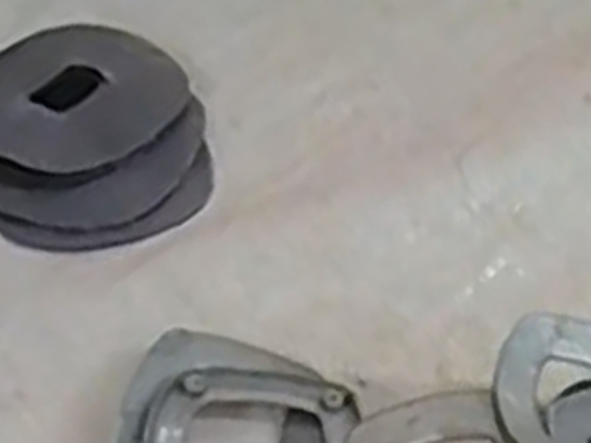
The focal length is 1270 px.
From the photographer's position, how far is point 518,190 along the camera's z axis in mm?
435

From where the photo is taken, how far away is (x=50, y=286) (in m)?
0.42

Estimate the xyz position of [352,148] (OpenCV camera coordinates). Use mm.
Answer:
(21, -26, 458)

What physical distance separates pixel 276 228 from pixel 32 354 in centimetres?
8.9

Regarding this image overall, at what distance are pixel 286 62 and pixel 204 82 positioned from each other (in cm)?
3.2

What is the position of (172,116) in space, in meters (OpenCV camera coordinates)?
(-0.044, -0.038, 0.465)

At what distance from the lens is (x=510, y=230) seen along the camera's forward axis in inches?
16.79

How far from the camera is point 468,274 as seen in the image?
417 mm

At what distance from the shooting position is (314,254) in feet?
1.38

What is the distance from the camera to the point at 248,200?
0.44m

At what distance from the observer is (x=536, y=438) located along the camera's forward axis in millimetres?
321

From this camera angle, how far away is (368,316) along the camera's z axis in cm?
40.7

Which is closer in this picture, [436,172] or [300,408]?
[300,408]

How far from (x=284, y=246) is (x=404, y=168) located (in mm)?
55

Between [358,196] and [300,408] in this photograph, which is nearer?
[300,408]

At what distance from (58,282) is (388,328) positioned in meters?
0.11

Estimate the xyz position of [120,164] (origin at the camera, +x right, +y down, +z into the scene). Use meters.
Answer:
(-0.060, -0.020, 0.446)

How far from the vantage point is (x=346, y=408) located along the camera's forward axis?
370mm

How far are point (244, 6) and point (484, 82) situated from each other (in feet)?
0.34

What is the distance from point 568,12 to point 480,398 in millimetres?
227

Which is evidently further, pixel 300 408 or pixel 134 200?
pixel 134 200
